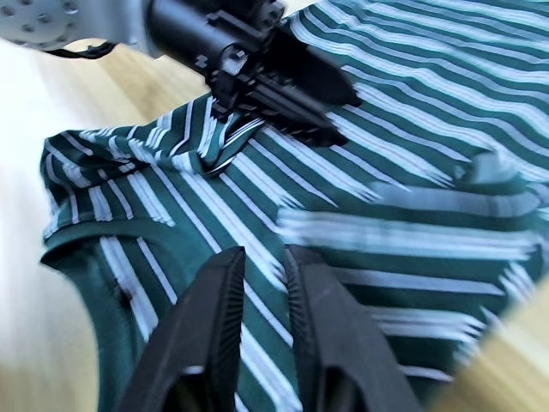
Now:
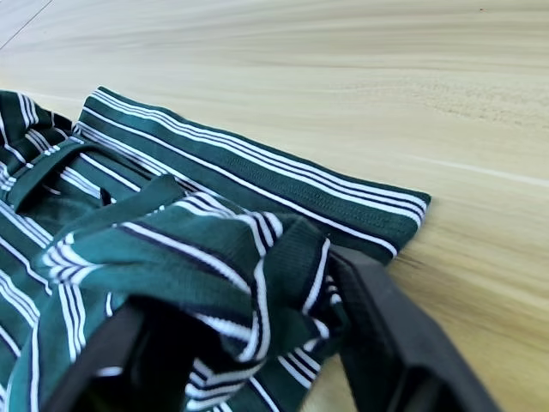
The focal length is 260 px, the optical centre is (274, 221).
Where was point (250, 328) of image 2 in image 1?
moved
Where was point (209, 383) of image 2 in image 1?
moved
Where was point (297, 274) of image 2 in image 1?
moved
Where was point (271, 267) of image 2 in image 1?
moved
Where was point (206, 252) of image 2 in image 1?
moved
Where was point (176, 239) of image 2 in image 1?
moved
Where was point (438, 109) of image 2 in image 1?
out of view
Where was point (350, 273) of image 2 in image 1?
on the gripper
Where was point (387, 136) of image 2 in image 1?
out of view
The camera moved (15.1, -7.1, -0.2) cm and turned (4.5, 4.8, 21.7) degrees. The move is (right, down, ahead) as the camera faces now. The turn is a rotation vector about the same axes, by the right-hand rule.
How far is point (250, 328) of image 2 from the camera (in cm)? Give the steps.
Same point in image 1: it moved, so can't triangulate
Depth ≈ 6.1 cm
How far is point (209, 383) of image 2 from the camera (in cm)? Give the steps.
Same point in image 1: it moved, so can't triangulate
Depth ≈ 7.1 cm
